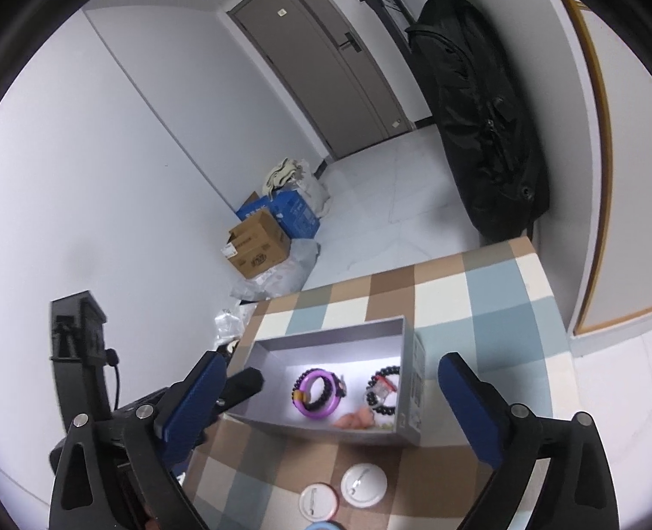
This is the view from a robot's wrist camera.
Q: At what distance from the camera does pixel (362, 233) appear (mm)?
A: It's 1313 mm away.
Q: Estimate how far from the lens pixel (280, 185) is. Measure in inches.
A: Close to 58.2 in.
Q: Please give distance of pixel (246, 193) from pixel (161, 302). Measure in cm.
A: 86.8 cm
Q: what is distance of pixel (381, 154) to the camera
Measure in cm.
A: The depth is 205.8 cm.
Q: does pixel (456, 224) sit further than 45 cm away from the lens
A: Yes
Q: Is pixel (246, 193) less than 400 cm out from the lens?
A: Yes
